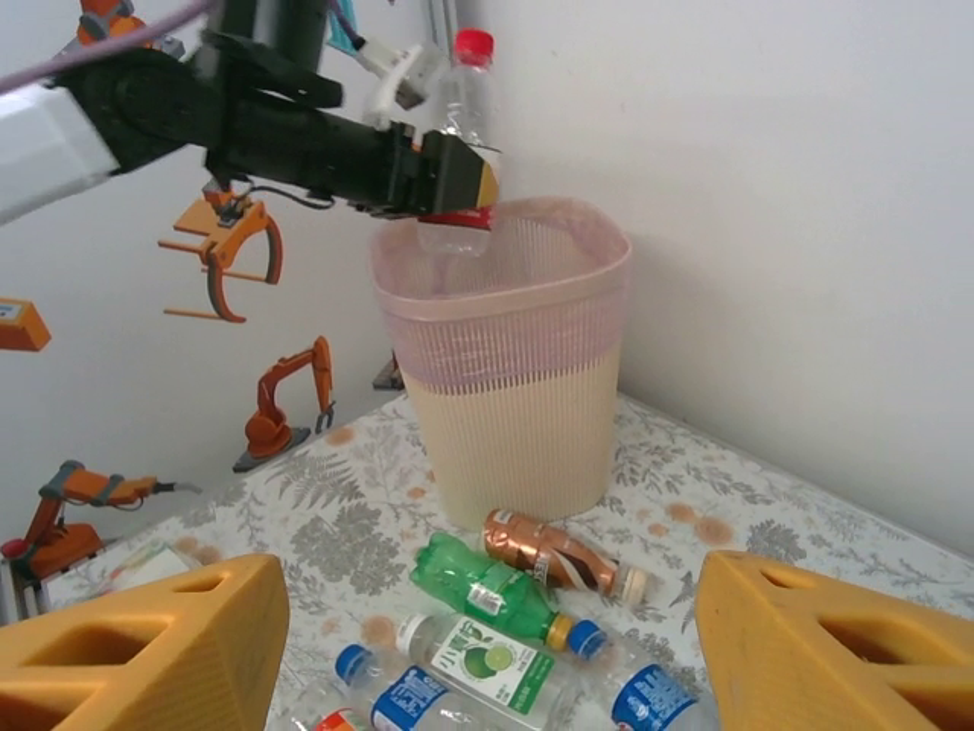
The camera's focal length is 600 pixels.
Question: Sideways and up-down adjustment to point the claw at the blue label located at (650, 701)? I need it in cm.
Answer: 12.0 cm right and 34.8 cm down

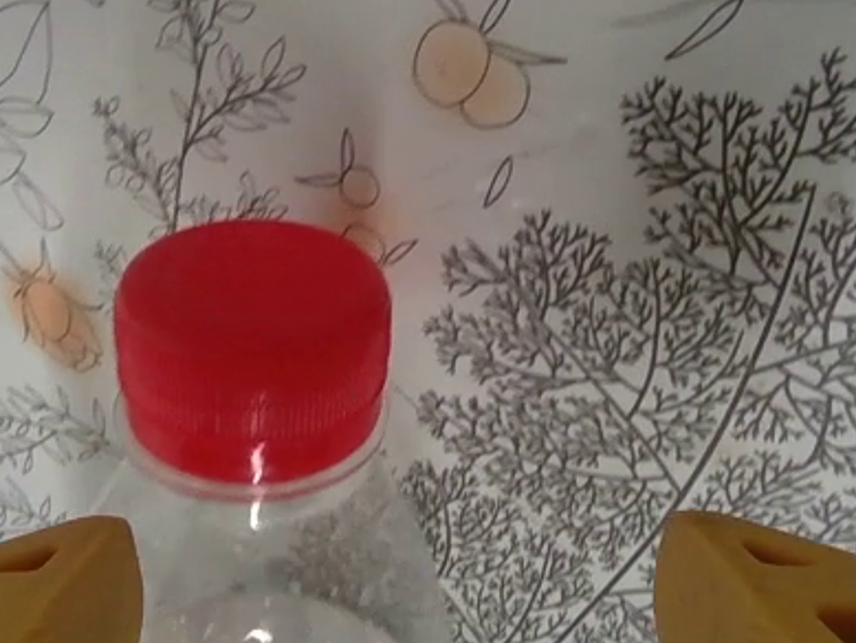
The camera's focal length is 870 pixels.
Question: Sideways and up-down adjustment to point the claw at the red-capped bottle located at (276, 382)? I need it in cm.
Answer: 1.3 cm left and 2.0 cm up

